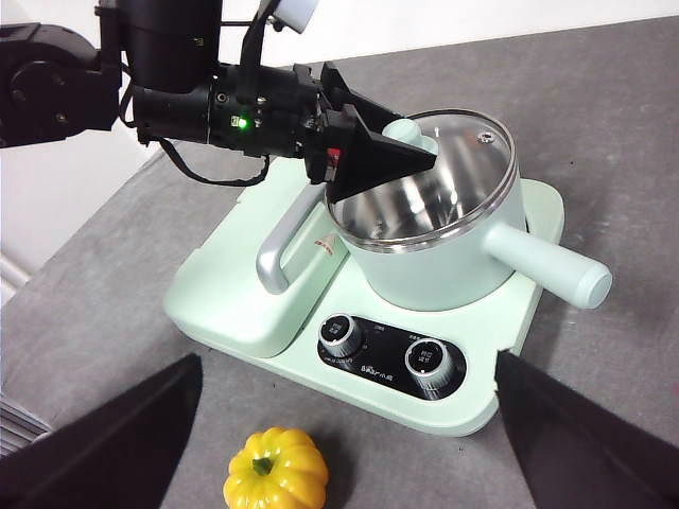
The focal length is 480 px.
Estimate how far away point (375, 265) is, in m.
0.383
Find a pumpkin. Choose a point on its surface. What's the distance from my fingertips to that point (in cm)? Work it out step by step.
Where the fingertips would meet: pixel (351, 368), depth ≈ 12.3 cm
Pumpkin: pixel (277, 472), depth ≈ 36.6 cm
Forward = object depth − fingertip depth = 36.6 − 12.3 = 24.3 cm
Right of the fingertips ≈ -5.5 cm
Down from the fingertips ≈ 13.7 cm
Distance = √(forward² + right² + down²) = √(24.3² + (-5.5)² + 13.7²) = 28.4 cm
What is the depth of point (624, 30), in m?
0.646
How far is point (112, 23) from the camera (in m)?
0.278
